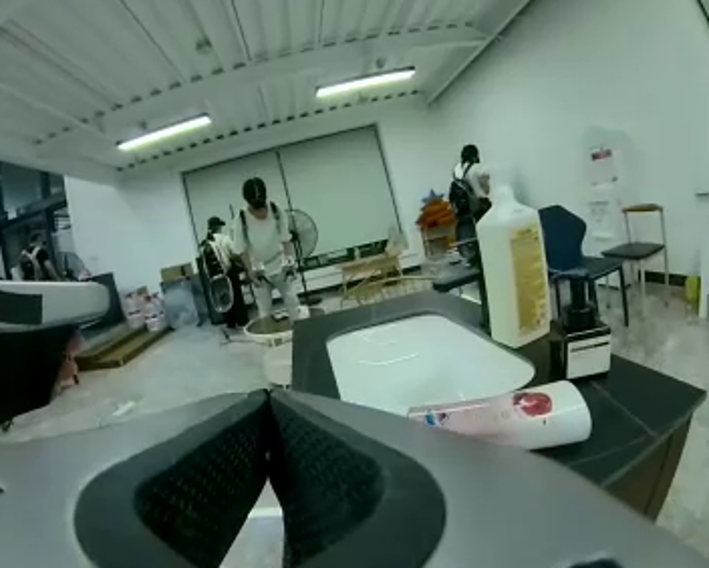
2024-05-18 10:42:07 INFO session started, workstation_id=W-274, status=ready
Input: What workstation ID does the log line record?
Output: The workstation ID in the log line is W-274.
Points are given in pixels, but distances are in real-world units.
Input: Quick check: how far is the spot at pixel [202, 135] from the spot at pixel [450, 87]?
Output: 401 cm
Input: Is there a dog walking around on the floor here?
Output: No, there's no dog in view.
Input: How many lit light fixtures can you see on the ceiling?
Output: There are two lit light fixtures on the ceiling.
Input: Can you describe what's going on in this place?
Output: This is a white-walled room with a ribbed ceiling, where several people wearing dark packs or straps are standing around, one of them over a round tub. Close to the camera is a dark countertop with a white sink basin and some containers, and chairs stand along the right side. Dark gripper jaws show at the bottom of the view.
Input: Which one is deeper in the image, the spot at pixel [357, 19] or the spot at pixel [156, 272]?
Output: the spot at pixel [156, 272]
Input: The spot at pixel [13, 95] and the bottle at [514, 417]: which is further from the camera?
Output: the spot at pixel [13, 95]
